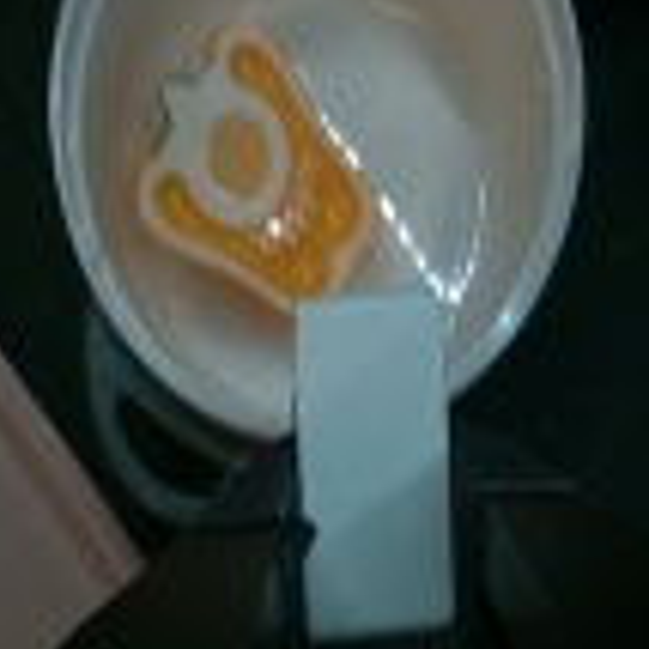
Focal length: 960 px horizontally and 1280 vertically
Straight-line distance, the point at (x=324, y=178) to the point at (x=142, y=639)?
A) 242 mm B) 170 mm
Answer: B)
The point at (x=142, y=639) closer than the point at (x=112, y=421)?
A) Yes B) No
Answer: A)
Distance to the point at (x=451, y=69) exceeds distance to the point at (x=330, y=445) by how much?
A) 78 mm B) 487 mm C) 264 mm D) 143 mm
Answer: D)
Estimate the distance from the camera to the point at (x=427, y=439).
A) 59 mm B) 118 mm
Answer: B)
